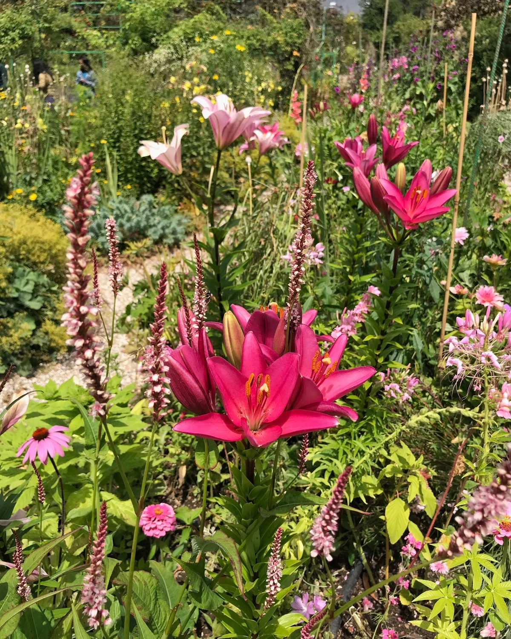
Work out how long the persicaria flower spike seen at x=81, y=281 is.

0.17 m

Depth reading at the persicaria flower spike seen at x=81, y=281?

0.40 m

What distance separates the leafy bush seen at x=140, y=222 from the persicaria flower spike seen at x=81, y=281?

2.01 m

